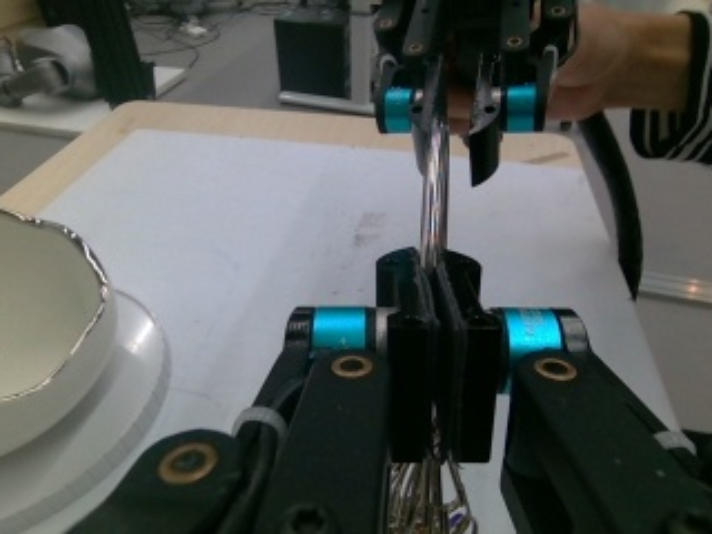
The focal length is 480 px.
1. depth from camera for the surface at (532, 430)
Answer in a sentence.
Seen from the camera, the surface at (532, 430) lies at a depth of 6.5 cm.
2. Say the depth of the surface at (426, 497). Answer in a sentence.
The distance from the camera to the surface at (426, 497) comes out to 9.0 cm.
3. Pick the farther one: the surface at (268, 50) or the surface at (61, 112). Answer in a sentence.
Of the pair the surface at (268, 50) and the surface at (61, 112), the one farther out is the surface at (268, 50).
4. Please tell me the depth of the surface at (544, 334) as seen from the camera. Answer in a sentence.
From where the picture was taken, the surface at (544, 334) is about 8.1 cm away.
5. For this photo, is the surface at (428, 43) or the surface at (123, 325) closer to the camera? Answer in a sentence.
In the comparison between the surface at (428, 43) and the surface at (123, 325), the closer to the camera is the surface at (428, 43).
